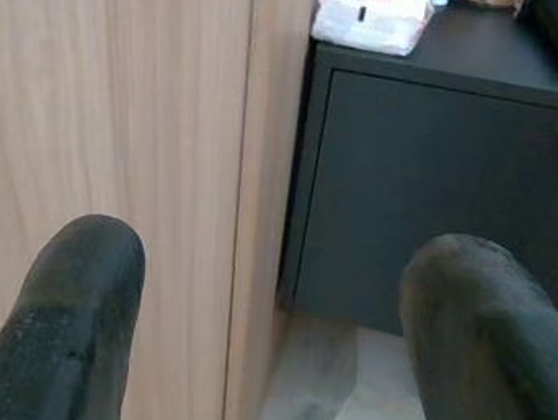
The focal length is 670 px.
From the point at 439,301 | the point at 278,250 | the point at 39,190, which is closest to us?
the point at 439,301

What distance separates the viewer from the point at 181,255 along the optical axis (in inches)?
23.61

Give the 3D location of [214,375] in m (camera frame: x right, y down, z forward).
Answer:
(-0.068, 0.173, 0.689)

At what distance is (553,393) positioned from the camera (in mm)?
67

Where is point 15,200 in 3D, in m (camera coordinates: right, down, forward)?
(-0.247, -0.009, 0.605)

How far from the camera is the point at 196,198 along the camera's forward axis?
55.7cm

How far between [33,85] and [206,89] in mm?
148

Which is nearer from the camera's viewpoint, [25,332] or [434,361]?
[25,332]

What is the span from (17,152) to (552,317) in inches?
22.11

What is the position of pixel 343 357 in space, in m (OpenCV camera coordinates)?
(0.104, 0.240, 1.089)

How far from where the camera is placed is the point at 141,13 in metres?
0.469

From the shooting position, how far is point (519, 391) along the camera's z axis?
0.069m

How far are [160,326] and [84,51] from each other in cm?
29.1

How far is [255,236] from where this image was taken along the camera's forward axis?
0.575 m

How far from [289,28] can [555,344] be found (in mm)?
490

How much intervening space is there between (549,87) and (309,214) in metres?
0.270

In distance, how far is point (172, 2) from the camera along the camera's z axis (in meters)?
0.459

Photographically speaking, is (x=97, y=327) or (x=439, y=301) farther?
(x=439, y=301)

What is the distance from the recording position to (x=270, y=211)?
2.090 ft

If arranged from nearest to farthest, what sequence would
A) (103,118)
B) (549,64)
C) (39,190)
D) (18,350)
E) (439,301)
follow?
(18,350) → (439,301) → (103,118) → (39,190) → (549,64)

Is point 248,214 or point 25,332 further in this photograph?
point 248,214

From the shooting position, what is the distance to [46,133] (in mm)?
551

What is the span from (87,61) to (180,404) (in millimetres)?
407
